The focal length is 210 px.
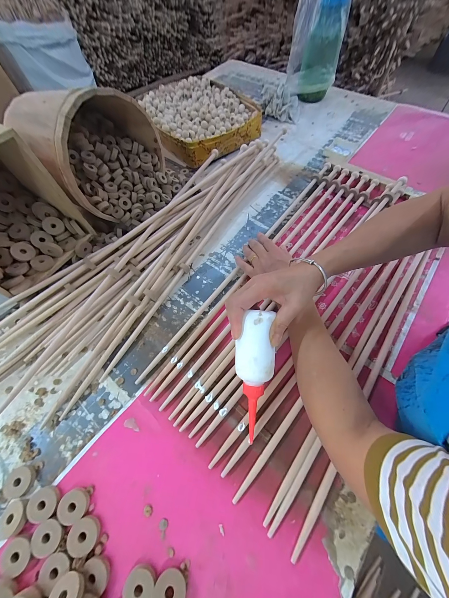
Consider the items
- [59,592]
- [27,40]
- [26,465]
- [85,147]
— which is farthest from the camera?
[27,40]

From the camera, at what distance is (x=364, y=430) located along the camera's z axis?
0.24 metres

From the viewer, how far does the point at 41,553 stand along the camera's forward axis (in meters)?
0.26

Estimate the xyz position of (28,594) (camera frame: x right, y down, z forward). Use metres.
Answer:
(-0.217, 0.328, 0.237)

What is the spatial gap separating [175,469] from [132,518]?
7.1 cm

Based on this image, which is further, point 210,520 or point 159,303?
point 159,303

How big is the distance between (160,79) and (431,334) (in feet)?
9.53

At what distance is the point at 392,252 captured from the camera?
313mm

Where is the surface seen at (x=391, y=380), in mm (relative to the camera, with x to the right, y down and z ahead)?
(268, 131, 342)

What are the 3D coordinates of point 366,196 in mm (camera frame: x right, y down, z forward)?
(339, -245, 510)

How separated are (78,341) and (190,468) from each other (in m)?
0.29

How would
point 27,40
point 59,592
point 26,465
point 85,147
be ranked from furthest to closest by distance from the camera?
1. point 27,40
2. point 85,147
3. point 26,465
4. point 59,592

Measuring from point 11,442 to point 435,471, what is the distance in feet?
1.68

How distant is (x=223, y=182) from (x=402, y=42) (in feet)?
3.84

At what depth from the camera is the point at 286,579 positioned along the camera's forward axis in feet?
0.81

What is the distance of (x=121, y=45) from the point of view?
1658mm

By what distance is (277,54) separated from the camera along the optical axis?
44.27 inches

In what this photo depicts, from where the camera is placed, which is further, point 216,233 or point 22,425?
point 216,233

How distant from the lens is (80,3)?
4.545ft

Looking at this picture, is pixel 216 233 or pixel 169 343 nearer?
pixel 169 343

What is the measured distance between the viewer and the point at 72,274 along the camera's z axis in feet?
1.30

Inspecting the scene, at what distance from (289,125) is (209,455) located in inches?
35.81

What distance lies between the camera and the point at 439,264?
44.2cm
